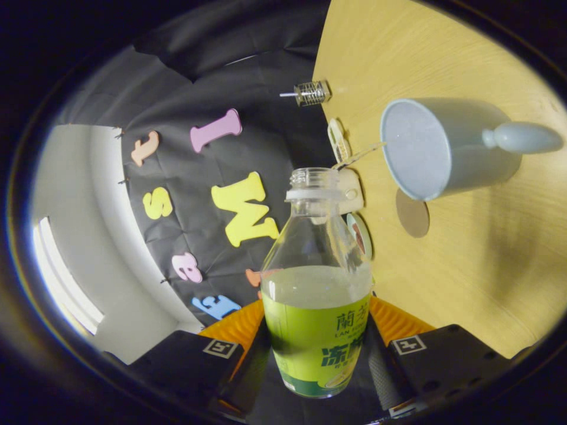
Is the camera closer to the bottle located at x=316, y=283 than to the coaster located at x=412, y=213? Reply YES or NO.
Answer:
YES.
Which is the closer of the two, pixel x=333, y=241 or pixel x=260, y=206?
Answer:
Pixel x=333, y=241.
What's the depth to pixel x=282, y=342?
Answer:
~8.6 centimeters.
